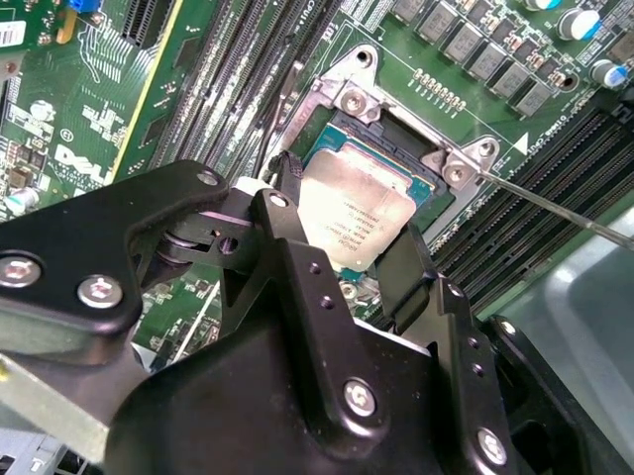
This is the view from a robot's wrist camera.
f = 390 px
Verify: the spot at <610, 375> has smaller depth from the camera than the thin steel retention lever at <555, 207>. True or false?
false
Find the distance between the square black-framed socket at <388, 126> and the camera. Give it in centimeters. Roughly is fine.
around 14 centimeters
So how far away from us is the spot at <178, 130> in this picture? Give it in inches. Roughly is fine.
around 6 inches
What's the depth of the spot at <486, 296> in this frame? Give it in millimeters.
around 180 millimeters
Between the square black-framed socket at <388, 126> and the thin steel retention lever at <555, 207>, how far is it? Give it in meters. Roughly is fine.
around 0.06 meters
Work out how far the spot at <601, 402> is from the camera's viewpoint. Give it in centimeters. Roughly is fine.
around 13 centimeters
